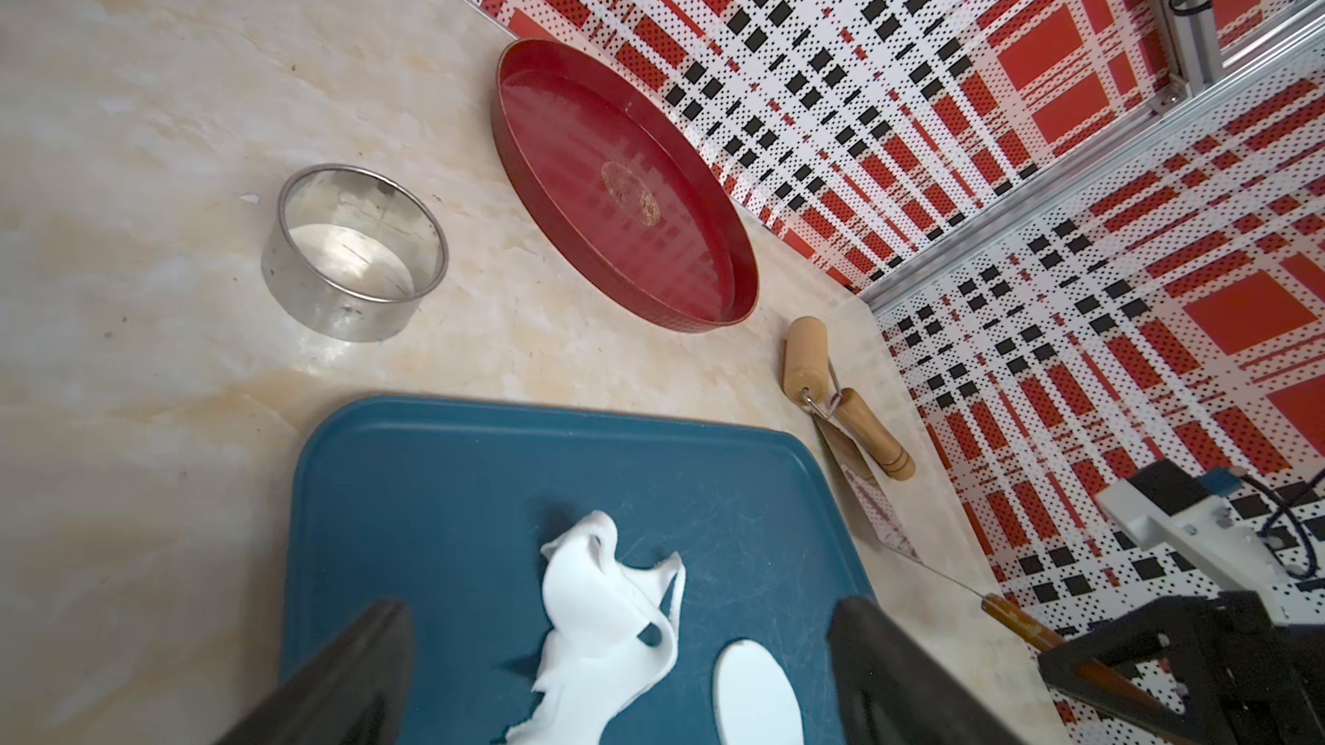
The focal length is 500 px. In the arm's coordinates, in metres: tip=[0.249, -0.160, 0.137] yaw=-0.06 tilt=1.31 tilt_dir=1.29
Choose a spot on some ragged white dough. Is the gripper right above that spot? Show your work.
Ragged white dough: pixel (606, 645)
Going straight down, the gripper lands at: (381, 721)
Error right in the image ≈ 0.084 m
Error up in the image ≈ 0.032 m
Image right, in the arm's axes = (cos(yaw), sin(yaw)) = (cos(-0.06), sin(-0.06)) = (0.998, -0.060)
Image up, in the arm's axes = (-sin(yaw), cos(yaw)) = (0.060, 0.998)
Move = error right * image right + error up * image up = 0.084 * (0.998, -0.060) + 0.032 * (0.060, 0.998) = (0.086, 0.027) m
Goal = tip + move = (0.249, -0.160) + (0.086, 0.027) = (0.335, -0.133) m
Length of the move = sqrt(0.086^2 + 0.027^2) = 0.090 m
Lined up (within 0.02 m)? 0.090 >= 0.02, so no
